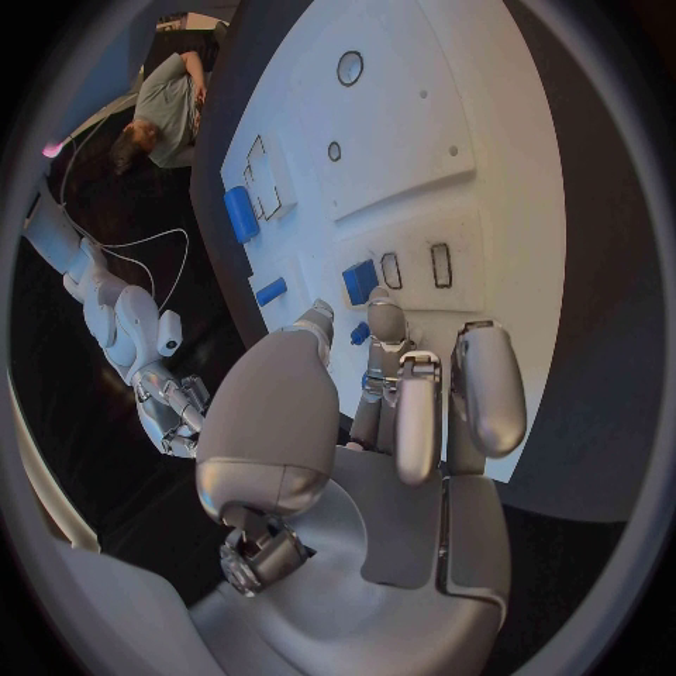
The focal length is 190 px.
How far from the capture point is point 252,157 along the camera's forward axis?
0.510ft

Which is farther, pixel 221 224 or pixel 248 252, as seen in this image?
pixel 221 224

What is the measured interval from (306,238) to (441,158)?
14.1 centimetres

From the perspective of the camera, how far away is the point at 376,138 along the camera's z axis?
0.308 feet

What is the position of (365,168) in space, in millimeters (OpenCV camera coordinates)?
(16, -91, 109)

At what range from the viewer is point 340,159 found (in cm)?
11.7

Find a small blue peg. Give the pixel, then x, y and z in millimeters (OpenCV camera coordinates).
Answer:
(361, 334), at (19, -4, 183)

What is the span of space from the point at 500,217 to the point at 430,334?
0.282 ft

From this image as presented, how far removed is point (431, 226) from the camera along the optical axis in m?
0.10

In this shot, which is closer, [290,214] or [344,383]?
[290,214]

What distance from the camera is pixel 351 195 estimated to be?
125 mm

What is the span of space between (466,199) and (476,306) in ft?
0.17

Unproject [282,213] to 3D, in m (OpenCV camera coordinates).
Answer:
(-0.062, -0.107, 0.183)

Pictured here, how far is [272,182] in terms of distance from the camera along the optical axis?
6.06 inches

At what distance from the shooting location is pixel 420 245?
0.11m

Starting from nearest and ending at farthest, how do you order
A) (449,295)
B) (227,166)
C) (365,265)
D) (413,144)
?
(413,144) → (449,295) → (365,265) → (227,166)

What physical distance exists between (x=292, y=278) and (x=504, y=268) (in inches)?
8.01

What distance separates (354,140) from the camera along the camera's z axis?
0.338 ft
